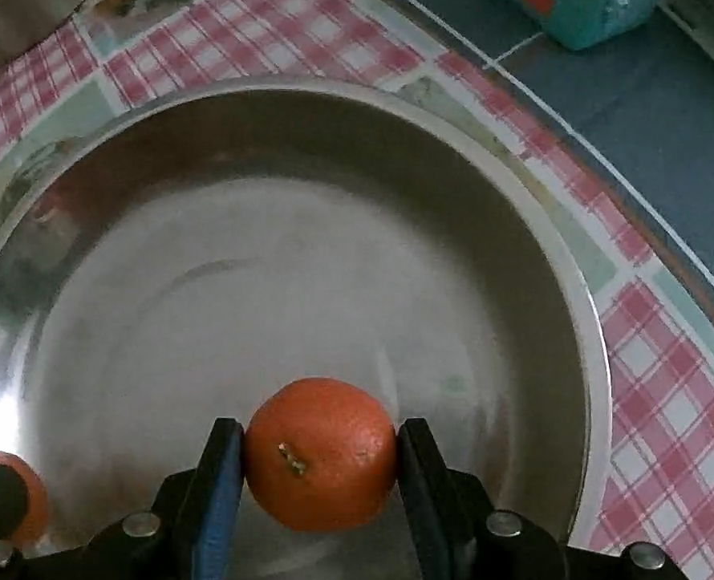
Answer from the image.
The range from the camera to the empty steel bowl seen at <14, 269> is 165 millimeters.
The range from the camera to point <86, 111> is 219 millimeters.
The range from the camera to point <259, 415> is 116 millimeters.
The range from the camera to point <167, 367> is 172 millimeters.
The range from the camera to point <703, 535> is 128 millimeters.
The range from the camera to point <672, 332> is 154 millimeters.
